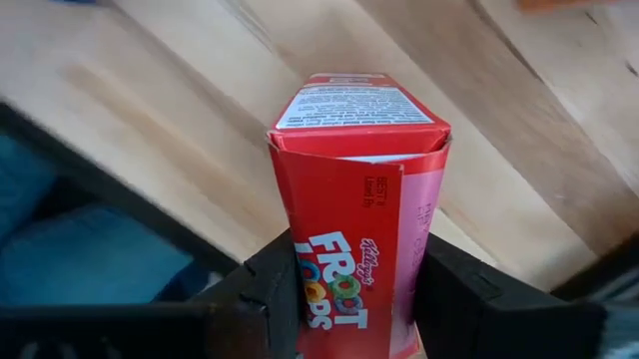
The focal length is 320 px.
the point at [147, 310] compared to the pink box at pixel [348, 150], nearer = the point at [147, 310]
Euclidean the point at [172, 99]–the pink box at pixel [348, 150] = 16.0cm
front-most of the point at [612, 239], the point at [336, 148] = the point at [336, 148]
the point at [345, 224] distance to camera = 7.6cm
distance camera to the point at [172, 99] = 19.3cm
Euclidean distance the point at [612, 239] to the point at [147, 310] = 30.9cm
